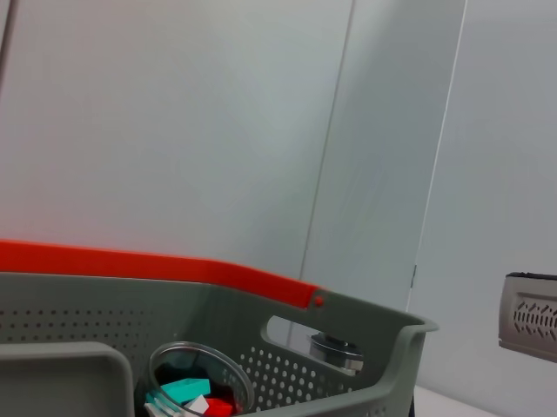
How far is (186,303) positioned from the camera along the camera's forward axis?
518 millimetres

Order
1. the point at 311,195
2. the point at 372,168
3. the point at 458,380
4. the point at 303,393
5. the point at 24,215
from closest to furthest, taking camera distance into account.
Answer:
the point at 24,215 → the point at 303,393 → the point at 311,195 → the point at 372,168 → the point at 458,380

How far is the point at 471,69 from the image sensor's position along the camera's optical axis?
3.234ft

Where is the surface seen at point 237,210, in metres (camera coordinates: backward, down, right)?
(-0.591, -0.001, -0.040)

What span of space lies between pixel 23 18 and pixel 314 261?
0.457m

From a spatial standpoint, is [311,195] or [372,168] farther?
[372,168]

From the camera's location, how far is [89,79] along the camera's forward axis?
438 mm

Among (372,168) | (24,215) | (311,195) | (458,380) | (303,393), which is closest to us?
(24,215)

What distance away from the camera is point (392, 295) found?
942 mm

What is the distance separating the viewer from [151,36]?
18.76 inches

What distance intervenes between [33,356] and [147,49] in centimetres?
36.8

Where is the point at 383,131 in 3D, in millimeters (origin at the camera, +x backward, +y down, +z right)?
(-820, -124, 170)

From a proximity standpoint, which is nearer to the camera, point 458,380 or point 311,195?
point 311,195

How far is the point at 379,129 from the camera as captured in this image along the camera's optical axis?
2.655 ft

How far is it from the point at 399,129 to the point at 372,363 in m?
0.524

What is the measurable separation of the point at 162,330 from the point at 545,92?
0.758 m

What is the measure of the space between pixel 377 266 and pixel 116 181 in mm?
525

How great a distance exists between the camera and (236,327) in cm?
52.3

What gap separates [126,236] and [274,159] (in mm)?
214

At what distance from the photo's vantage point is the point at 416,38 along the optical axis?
2.825ft

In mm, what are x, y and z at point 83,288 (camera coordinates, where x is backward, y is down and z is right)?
(-444, 64, -158)

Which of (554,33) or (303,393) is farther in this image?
(554,33)

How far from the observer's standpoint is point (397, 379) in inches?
12.88
